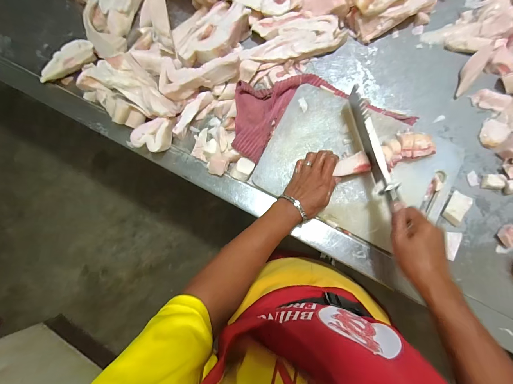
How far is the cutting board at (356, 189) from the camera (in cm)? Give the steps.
Edges: (275, 130), (443, 207)
Physical span: about 36.1 cm
Span in the image = sqrt((443 - 275)^2 + (207 - 130)^2) = 185 px
Focal length: about 250 px
Distance from the camera = focal length * physical span / span in the image = 250 * 36.1 / 185 = 48.8 cm
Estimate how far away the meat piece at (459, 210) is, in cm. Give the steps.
Edges: (464, 194), (450, 223)
Physical span: about 6.0 cm
Span in the image = sqrt((464 - 450)^2 + (223 - 194)^2) = 32 px
Distance from the camera = focal length * physical span / span in the image = 250 * 6.0 / 32 = 46.9 cm
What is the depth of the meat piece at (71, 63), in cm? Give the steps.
Edges: (39, 78), (94, 51)
Physical span: about 14.6 cm
Span in the image = sqrt((94 - 39)^2 + (78 - 51)^2) = 61 px
Distance from the camera = focal length * physical span / span in the image = 250 * 14.6 / 61 = 59.8 cm
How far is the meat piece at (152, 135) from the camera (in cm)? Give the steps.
Edges: (130, 135), (172, 135)
Physical span: about 8.9 cm
Span in the image = 172 - 130 = 42 px
Distance from the camera = focal length * physical span / span in the image = 250 * 8.9 / 42 = 53.0 cm
